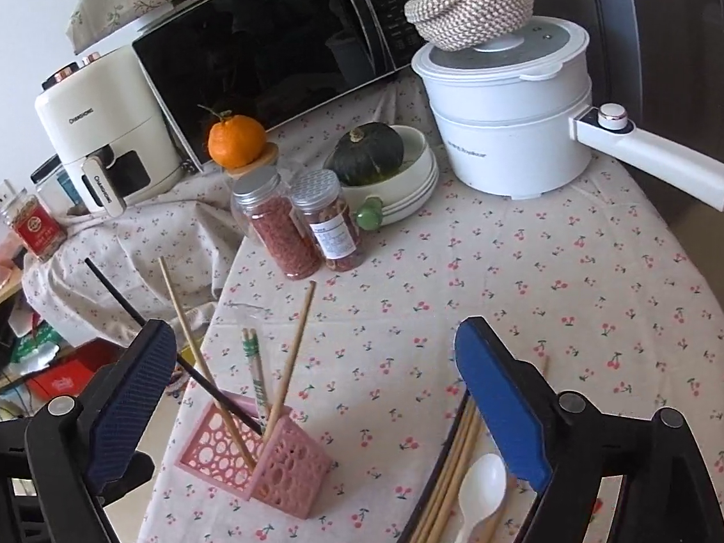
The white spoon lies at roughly 22.5 cm from the camera.
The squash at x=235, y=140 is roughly 8.2 cm across.
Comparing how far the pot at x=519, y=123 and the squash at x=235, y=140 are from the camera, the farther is the squash.
